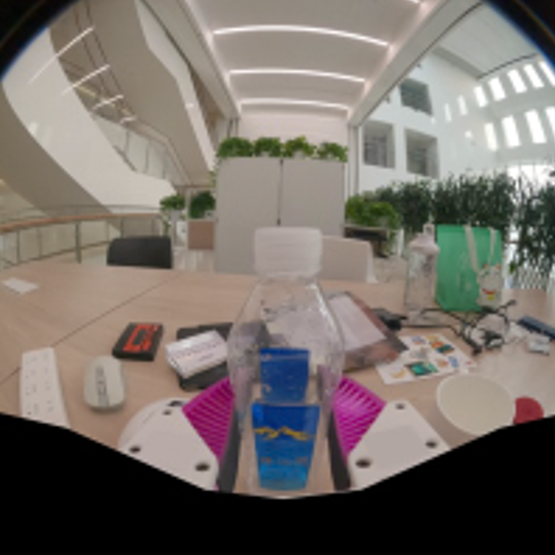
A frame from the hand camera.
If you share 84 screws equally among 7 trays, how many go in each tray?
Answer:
Each tray gets 12 screws.
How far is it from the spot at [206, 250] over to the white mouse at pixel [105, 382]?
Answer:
Around 294 cm, point to point.
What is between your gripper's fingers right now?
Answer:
A clear plastic bottle
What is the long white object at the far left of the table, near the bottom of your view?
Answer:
It looks like a white power strip.
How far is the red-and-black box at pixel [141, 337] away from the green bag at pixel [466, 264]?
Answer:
About 81 cm.
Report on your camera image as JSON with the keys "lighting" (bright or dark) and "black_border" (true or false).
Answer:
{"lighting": "bright", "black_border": true}
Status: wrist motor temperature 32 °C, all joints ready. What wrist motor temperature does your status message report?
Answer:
32 °C
